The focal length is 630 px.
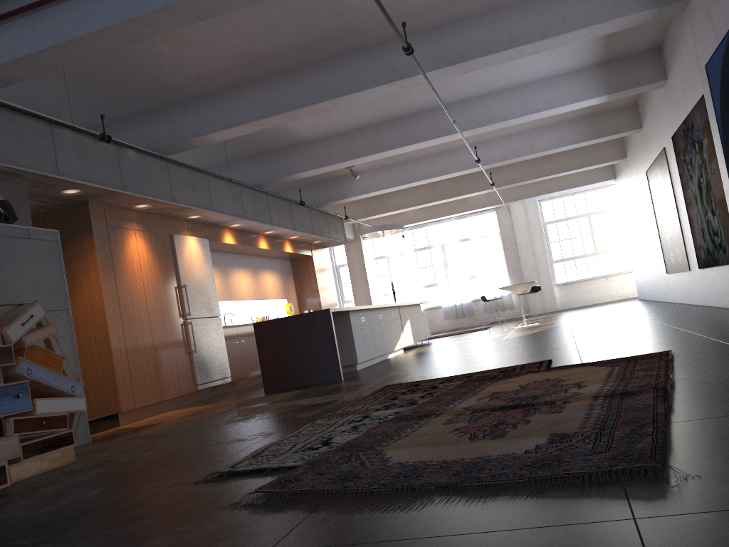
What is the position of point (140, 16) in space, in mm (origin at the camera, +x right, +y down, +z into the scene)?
(-2055, -2220, 5163)

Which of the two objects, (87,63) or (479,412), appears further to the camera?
(87,63)

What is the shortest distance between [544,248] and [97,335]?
16.1 m

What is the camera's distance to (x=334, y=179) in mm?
13930

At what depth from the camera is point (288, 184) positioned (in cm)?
1368

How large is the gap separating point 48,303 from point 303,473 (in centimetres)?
434

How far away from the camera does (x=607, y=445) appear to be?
2427mm

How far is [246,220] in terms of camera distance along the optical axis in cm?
1040

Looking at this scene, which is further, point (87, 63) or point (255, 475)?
point (87, 63)

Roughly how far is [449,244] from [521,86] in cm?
1194

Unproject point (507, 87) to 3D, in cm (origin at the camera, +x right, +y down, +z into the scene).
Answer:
(185, -318, 1003)

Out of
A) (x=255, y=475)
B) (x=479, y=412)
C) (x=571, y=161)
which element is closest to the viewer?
(x=255, y=475)

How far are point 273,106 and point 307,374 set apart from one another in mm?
3518

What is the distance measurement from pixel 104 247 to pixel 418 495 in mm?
6594

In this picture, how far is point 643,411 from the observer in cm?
287

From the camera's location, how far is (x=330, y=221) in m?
14.5

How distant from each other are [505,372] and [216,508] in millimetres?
3402

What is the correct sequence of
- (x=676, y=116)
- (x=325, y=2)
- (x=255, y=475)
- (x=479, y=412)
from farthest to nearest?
(x=676, y=116) > (x=325, y=2) > (x=479, y=412) > (x=255, y=475)

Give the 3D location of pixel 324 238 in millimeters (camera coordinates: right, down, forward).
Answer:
(-1481, -1078, 14061)

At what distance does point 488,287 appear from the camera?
21.3 meters

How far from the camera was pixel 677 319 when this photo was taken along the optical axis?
820 cm

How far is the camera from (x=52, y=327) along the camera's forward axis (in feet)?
16.5

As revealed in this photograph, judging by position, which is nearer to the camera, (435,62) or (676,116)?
(435,62)
